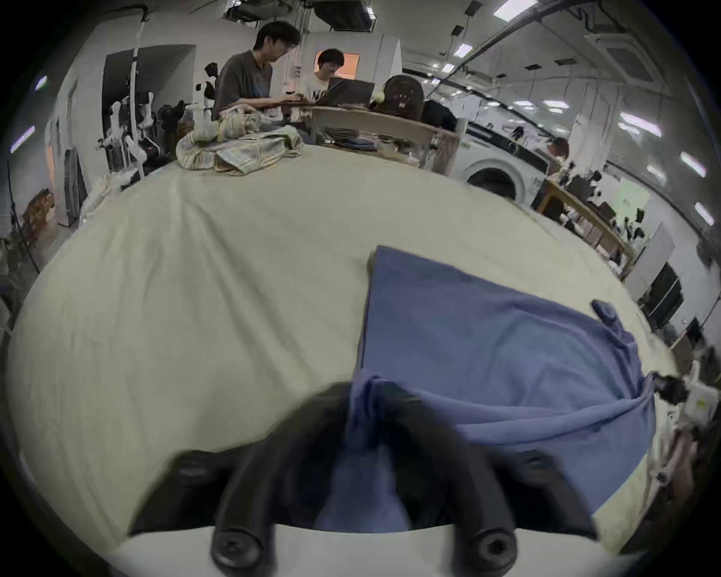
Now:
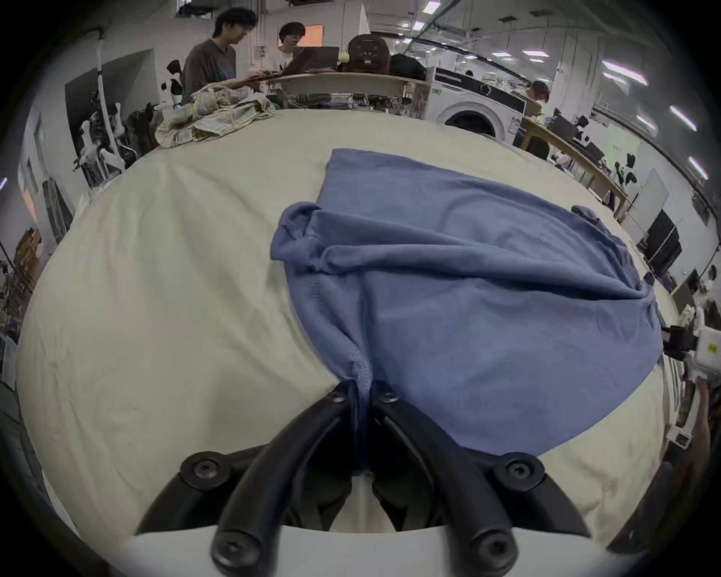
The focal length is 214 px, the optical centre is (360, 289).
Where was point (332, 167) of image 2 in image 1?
[378, 278]
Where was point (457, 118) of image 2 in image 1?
[482, 174]
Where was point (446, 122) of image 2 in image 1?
[470, 179]
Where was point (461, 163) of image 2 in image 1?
[500, 260]
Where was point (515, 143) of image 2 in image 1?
[534, 204]
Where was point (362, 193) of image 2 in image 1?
[412, 328]
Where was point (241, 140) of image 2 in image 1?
[265, 188]
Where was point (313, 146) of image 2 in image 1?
[349, 223]
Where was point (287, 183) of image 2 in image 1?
[324, 295]
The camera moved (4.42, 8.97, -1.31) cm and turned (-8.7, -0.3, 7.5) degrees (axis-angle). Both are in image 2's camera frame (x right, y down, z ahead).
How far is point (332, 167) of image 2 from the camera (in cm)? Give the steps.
In image 1: (378, 278)
Lens distortion: too large to triangulate
Estimated depth: about 20.6 cm
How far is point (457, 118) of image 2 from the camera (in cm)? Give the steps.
In image 1: (482, 174)
Lens distortion: too large to triangulate
Estimated depth: about 87.4 cm
